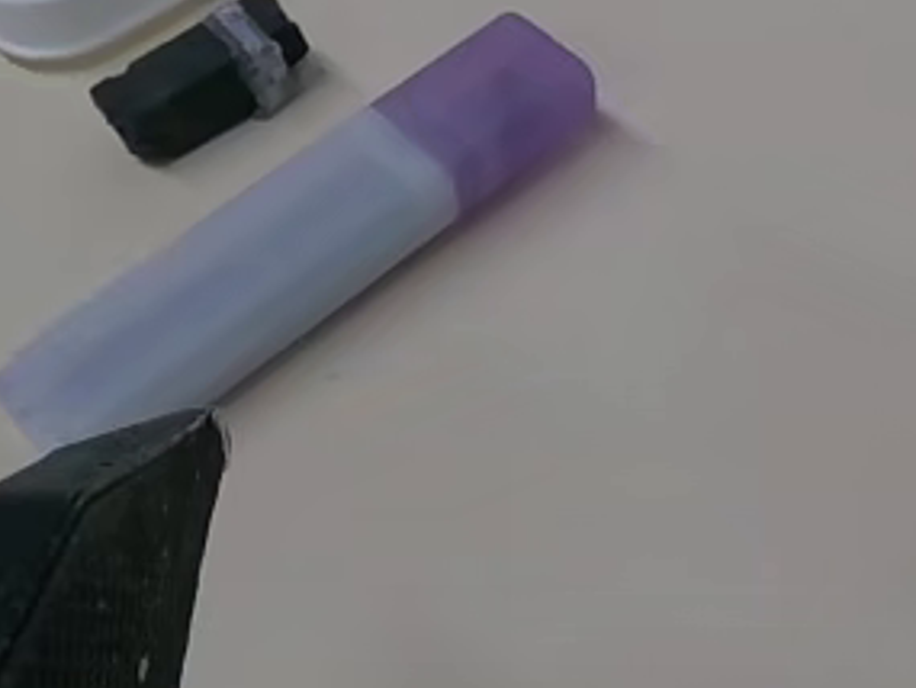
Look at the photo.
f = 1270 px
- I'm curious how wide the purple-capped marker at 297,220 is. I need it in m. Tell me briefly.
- Something like 0.027 meters.
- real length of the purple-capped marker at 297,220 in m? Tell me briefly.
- About 0.116 meters, I think.
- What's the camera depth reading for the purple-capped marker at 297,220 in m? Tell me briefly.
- 0.217 meters from the camera.
